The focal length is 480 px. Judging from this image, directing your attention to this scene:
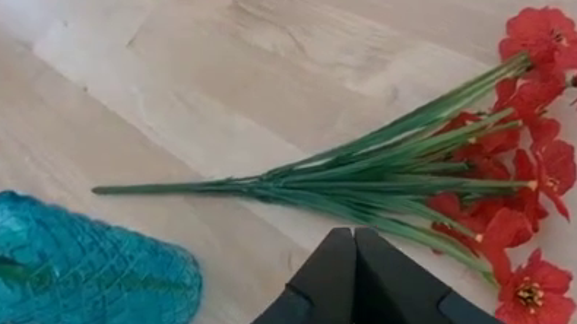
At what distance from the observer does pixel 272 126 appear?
0.963ft

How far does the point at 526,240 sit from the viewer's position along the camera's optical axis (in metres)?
0.187

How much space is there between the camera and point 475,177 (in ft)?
0.725

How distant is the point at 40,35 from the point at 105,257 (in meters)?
0.299

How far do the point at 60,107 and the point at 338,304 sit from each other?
36.8 centimetres

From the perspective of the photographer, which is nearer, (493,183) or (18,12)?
(493,183)

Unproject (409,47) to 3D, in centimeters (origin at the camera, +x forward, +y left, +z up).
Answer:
(27.7, -7.2, 6.8)

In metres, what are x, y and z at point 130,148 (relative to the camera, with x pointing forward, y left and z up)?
(0.333, 0.109, 0.010)

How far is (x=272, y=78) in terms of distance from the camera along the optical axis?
1.010ft

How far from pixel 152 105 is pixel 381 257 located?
285 millimetres

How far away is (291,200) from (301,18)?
12.9cm

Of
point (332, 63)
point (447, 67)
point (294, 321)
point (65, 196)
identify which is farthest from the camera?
point (65, 196)

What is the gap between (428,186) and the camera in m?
0.225

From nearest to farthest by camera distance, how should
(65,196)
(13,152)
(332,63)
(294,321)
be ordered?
(294,321) < (332,63) < (65,196) < (13,152)

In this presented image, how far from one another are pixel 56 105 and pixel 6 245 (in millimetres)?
229

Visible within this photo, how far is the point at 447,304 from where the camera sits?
0.220 feet

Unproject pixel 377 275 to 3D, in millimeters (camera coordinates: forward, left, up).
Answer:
(78, -15, -19)

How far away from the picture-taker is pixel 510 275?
17.8 cm

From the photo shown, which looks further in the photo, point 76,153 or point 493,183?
point 76,153

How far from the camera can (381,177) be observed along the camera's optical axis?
0.784ft

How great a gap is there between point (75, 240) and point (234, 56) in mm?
174

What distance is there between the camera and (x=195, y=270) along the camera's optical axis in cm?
26.9

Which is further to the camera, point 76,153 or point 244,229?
point 76,153
